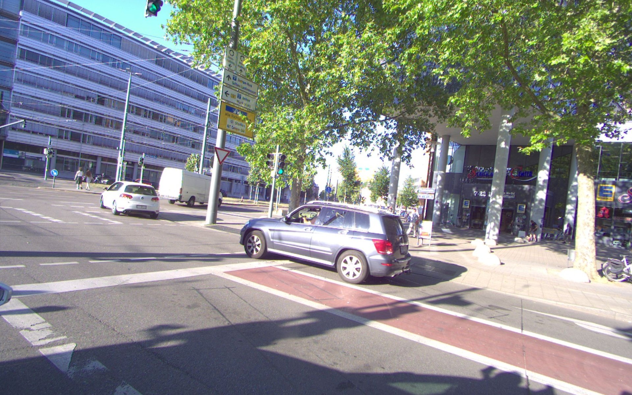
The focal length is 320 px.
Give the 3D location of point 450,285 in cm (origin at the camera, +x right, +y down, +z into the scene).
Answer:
(326, 187, 795)

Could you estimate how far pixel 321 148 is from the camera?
52.1 ft

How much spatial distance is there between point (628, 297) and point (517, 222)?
80.8ft

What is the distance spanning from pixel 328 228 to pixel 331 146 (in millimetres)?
8501

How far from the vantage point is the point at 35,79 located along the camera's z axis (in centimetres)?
4714

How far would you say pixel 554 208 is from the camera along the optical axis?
3326 centimetres

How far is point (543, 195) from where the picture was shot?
89.2 ft

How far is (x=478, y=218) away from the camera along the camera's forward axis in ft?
124

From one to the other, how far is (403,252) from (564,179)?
116 ft

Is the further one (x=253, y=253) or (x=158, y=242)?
(x=158, y=242)

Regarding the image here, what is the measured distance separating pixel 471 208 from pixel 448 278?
94.4 feet

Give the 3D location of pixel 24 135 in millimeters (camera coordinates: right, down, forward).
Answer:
(-42217, -9827, 46849)

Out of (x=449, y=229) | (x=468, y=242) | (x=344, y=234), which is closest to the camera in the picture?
(x=344, y=234)

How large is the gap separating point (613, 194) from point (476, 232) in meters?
13.7

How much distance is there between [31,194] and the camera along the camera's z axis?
17.7 m

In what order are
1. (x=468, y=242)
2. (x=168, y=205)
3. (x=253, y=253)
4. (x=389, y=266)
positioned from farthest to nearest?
(x=168, y=205)
(x=468, y=242)
(x=253, y=253)
(x=389, y=266)

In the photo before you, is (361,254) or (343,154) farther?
(343,154)

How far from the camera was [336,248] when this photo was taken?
7143mm

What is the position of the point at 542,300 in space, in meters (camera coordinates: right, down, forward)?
(5.23, 2.09, 7.54)

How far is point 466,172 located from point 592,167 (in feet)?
92.1

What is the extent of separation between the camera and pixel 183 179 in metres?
23.4

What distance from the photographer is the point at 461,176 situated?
126 ft

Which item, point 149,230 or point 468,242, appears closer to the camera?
point 149,230
